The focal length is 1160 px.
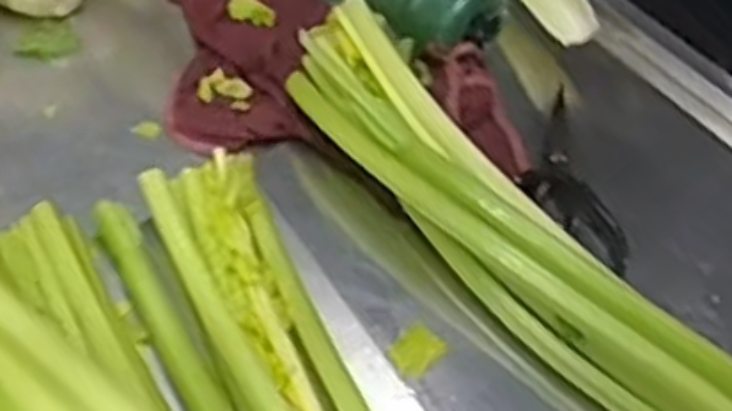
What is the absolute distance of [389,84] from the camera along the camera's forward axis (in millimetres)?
756

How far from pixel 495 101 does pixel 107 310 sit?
11.98 inches

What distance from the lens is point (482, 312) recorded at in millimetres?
724

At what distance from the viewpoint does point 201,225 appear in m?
0.713

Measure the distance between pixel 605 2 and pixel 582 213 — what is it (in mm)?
188

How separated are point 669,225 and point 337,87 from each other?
0.778 feet

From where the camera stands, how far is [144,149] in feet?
2.592

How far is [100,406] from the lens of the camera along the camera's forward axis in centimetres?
54.0

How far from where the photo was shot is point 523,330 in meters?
0.703

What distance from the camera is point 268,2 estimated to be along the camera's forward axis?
2.829 feet

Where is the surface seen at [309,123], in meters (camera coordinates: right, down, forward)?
(-0.038, -0.056, 0.789)

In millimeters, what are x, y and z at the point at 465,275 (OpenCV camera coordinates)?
(62, 44, 726)

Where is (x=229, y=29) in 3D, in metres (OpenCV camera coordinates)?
(-0.097, -0.126, 0.831)

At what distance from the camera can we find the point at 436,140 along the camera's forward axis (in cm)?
72.9

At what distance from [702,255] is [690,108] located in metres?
0.141

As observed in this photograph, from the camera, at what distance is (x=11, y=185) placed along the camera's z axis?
2.487ft

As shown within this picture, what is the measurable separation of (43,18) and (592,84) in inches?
15.84
